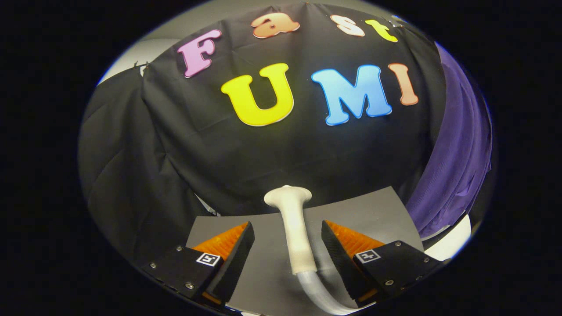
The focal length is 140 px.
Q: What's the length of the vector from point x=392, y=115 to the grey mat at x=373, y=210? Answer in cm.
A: 63.6 cm
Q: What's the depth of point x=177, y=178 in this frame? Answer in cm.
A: 63.8 cm
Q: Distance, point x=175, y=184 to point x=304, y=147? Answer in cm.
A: 73.1 cm
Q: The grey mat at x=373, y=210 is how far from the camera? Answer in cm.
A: 24.2 cm
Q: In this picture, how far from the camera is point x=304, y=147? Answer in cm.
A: 68.6 cm
